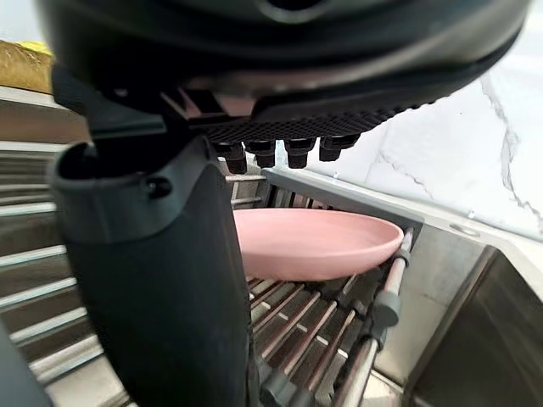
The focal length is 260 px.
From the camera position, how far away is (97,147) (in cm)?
5.2

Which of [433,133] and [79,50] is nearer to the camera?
[79,50]

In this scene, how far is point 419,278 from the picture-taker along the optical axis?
0.939 feet

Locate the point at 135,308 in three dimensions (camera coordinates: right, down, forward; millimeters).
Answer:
(-28, 20, 50)

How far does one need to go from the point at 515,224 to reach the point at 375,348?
390mm

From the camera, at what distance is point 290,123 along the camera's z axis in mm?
67

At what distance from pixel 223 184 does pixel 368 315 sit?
0.342ft

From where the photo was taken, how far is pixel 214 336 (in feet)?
0.194

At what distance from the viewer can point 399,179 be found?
42.9 cm

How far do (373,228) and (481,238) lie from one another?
11.7 cm

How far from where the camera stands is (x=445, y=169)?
1.303ft

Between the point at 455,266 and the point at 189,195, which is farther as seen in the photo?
the point at 455,266

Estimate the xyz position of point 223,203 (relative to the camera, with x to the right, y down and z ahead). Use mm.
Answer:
(-13, -1, 63)

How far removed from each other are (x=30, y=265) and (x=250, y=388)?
7.03 inches

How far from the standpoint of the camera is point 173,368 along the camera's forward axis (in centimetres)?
5.6

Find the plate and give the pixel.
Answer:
[314, 242]

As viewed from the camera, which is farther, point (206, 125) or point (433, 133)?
point (433, 133)

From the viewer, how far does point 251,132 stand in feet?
0.236
